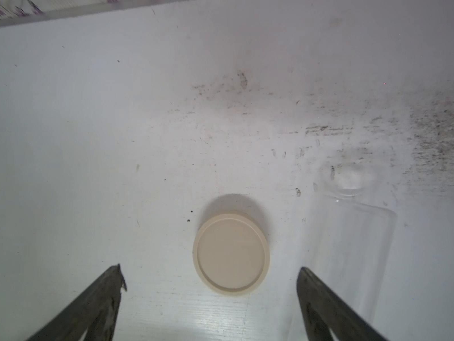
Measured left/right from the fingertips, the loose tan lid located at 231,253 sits 2.4 cm to the right.
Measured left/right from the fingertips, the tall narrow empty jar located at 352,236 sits 14.8 cm to the right.
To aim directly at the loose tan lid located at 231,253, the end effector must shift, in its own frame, down.
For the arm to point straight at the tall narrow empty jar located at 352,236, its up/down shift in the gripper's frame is 5.7 cm down.
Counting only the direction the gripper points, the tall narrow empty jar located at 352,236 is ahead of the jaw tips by 8.6 cm.
